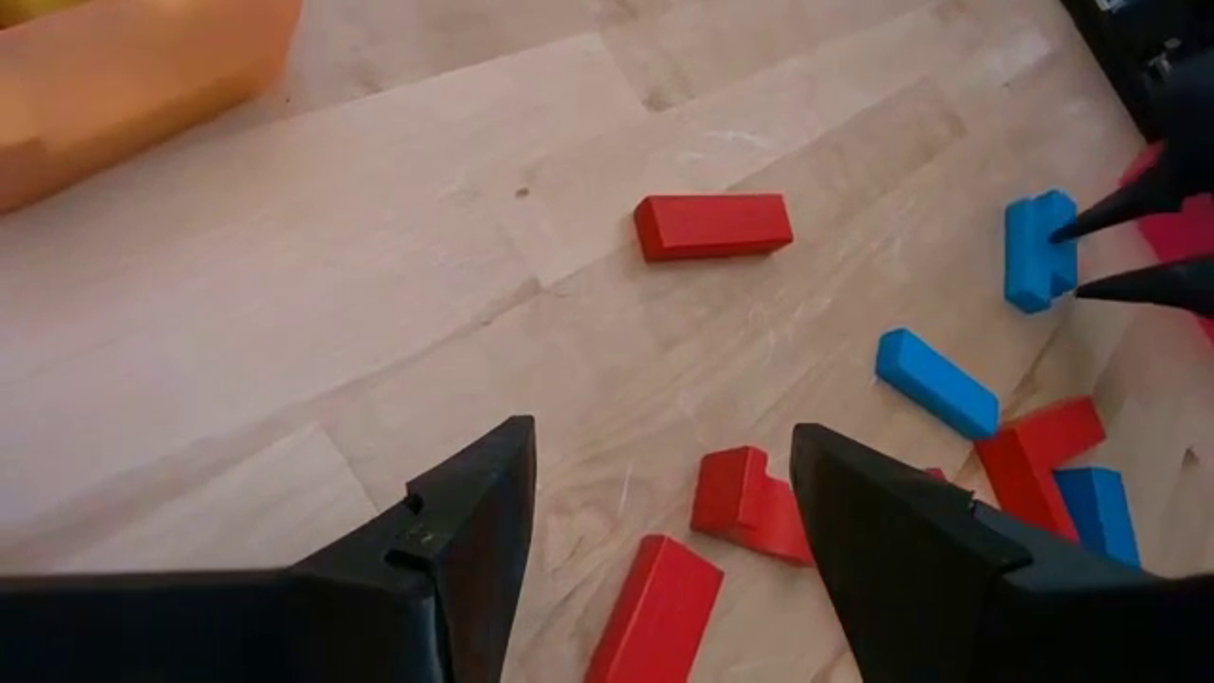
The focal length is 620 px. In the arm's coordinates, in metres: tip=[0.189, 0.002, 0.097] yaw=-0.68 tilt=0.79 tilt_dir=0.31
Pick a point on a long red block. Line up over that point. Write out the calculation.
Long red block: pixel (744, 509)
Going straight down, the gripper lands at: (479, 490)
Gap right in the image: about 0.091 m
Gap up in the image: about -0.006 m
Image right, in the arm's axes = (cos(yaw), sin(yaw)) = (cos(-0.68), sin(-0.68)) = (0.778, -0.629)
Image up, in the arm's axes = (-sin(yaw), cos(yaw)) = (0.629, 0.778)
Move = gap right * image right + gap up * image up = 0.091 * (0.778, -0.629) + (-0.006) * (0.629, 0.778) = (0.067, -0.062) m
Target = tip + move = (0.189, 0.002) + (0.067, -0.062) = (0.256, -0.060) m
Distance to move = sqrt(0.067^2 + (-0.062)^2) = 0.091 m
Lined up already (within 0.02 m)? 0.091 >= 0.02, so no
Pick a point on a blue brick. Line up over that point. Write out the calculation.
Blue brick: pixel (1038, 262)
Going straight down, the gripper lands at: (479, 490)
Gap right in the image: about 0.348 m
Gap up in the image: about 0.148 m
Image right, in the arm's axes = (cos(yaw), sin(yaw)) = (cos(-0.68), sin(-0.68)) = (0.778, -0.629)
Image up, in the arm's axes = (-sin(yaw), cos(yaw)) = (0.629, 0.778)
Move = gap right * image right + gap up * image up = 0.348 * (0.778, -0.629) + 0.148 * (0.629, 0.778) = (0.364, -0.104) m
Target = tip + move = (0.189, 0.002) + (0.364, -0.104) = (0.553, -0.102) m
Distance to move = sqrt(0.364^2 + (-0.104)^2) = 0.379 m
Lined up already (within 0.02 m)? 0.379 >= 0.02, so no
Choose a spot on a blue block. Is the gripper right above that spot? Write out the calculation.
Blue block: pixel (920, 372)
Going straight down, the gripper lands at: (479, 490)
Gap right in the image: about 0.218 m
Gap up in the image: about 0.062 m
Image right, in the arm's axes = (cos(yaw), sin(yaw)) = (cos(-0.68), sin(-0.68)) = (0.778, -0.629)
Image up, in the arm's axes = (-sin(yaw), cos(yaw)) = (0.629, 0.778)
Move = gap right * image right + gap up * image up = 0.218 * (0.778, -0.629) + 0.062 * (0.629, 0.778) = (0.209, -0.089) m
Target = tip + move = (0.189, 0.002) + (0.209, -0.089) = (0.398, -0.087) m
Distance to move = sqrt(0.209^2 + (-0.089)^2) = 0.227 m
Lined up (within 0.02 m)? 0.227 >= 0.02, so no
